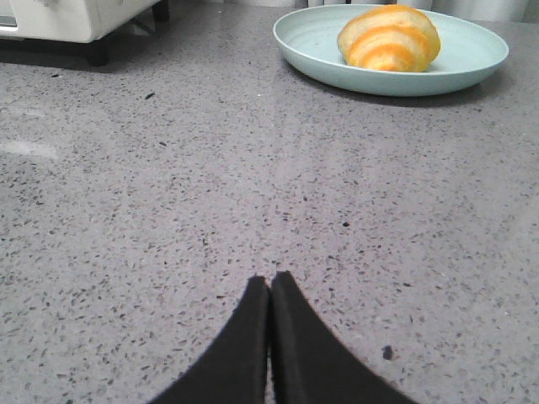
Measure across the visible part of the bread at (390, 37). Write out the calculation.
Actual size ≈ 8.2 cm
Opposite edges: (339, 35), (439, 39)
Size in the image = √((439 − 339)² + (39 − 35)²) = 100 px
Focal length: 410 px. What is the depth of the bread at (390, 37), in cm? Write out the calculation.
Depth = focal length × actual size ÷ size in the image = 410 × 8.2 ÷ 100 = 33.6 cm
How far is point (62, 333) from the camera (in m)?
0.15
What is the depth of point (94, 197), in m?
0.22
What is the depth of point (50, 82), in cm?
32.8
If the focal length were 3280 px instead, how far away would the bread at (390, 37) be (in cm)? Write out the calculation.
Depth = focal length × actual size ÷ size in the image = 3280 × 8.2 ÷ 100 = 269.0 cm
